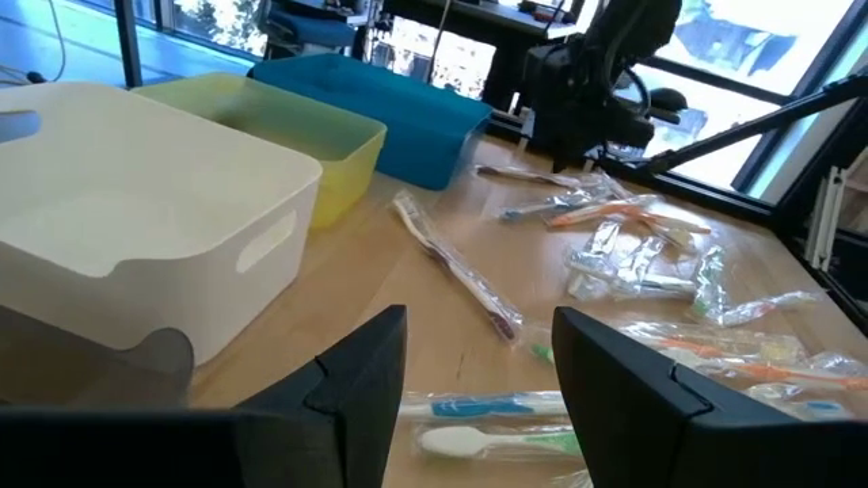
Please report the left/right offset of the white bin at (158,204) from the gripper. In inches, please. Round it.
Approximately 9 in to the left.
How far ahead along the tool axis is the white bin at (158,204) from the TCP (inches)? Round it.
9 in along the approach axis.
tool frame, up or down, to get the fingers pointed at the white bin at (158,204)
Go down.
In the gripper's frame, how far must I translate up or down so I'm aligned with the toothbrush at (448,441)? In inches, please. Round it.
You'd move 4 in down.
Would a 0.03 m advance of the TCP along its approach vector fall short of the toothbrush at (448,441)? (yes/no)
yes
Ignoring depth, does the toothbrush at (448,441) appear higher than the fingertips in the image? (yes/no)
No.
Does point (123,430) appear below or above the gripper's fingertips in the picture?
In the picture, point (123,430) is below the gripper's fingertips.
